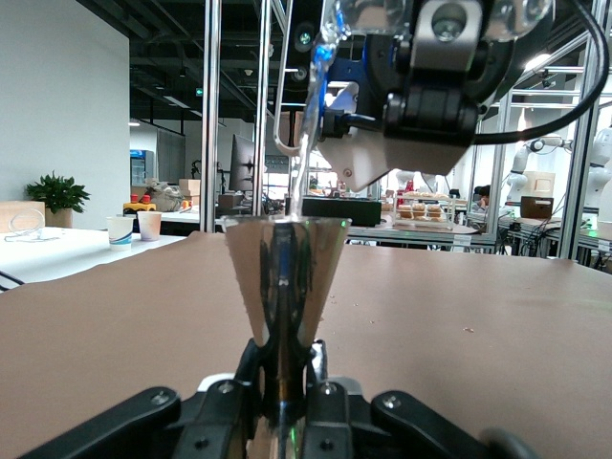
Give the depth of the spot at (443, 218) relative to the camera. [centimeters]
roughly 205.3 centimeters
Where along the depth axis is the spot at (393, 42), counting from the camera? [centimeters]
roughly 18.4 centimeters
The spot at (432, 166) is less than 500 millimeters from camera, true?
yes
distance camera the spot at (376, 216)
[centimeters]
roughly 193.1 centimeters
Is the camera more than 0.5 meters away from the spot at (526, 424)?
no
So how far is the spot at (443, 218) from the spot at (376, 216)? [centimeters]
roughly 41.3 centimeters
